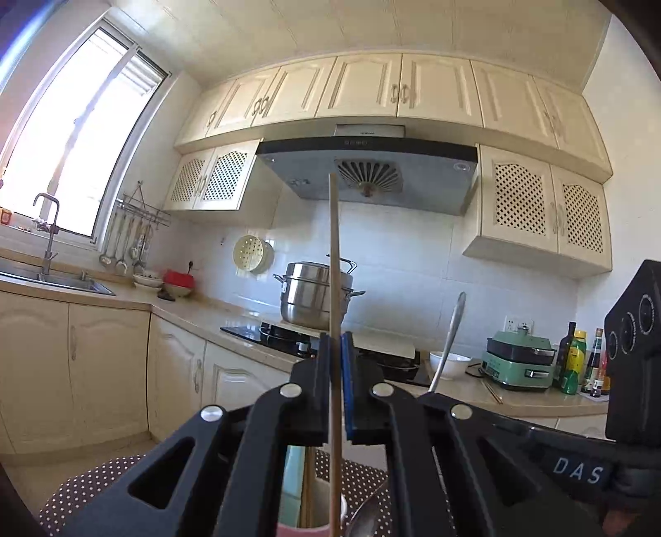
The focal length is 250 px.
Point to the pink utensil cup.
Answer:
[318, 519]

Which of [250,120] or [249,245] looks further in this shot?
[249,245]

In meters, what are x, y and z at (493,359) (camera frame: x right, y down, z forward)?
(0.601, 0.311, 0.781)

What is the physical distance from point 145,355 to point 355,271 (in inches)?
44.83

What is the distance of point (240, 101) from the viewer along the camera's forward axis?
1.209m

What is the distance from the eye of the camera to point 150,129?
1147 millimetres

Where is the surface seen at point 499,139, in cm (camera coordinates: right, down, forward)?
(70.5, -58.0, 78.7)

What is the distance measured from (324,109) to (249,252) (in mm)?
907

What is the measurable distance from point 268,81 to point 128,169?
1.025 m

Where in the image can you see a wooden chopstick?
(334, 264)

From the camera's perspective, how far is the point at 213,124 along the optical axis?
124.6cm

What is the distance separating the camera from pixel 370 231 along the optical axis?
1302 mm

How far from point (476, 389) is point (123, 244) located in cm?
192.5

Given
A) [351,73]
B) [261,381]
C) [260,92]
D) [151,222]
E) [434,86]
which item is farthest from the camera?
[151,222]

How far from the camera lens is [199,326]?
85.0 cm

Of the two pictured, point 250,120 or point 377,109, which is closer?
point 377,109

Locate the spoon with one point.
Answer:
(452, 331)

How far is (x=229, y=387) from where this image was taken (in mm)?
767

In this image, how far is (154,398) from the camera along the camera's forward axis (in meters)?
0.893

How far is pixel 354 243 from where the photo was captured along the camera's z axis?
1.320m
